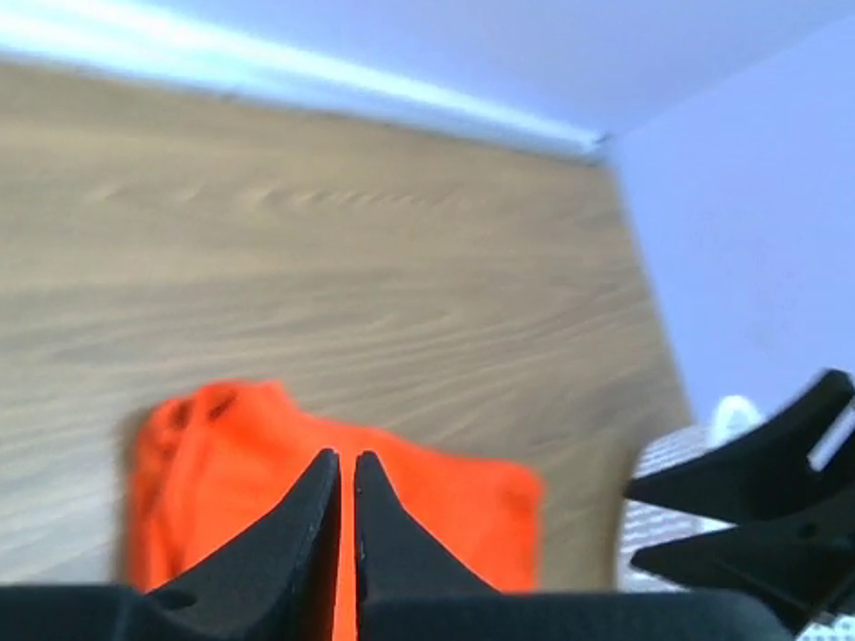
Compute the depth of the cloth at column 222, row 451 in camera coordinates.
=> Roughly 32.5 cm.
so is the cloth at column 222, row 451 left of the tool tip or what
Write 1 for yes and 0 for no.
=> 1
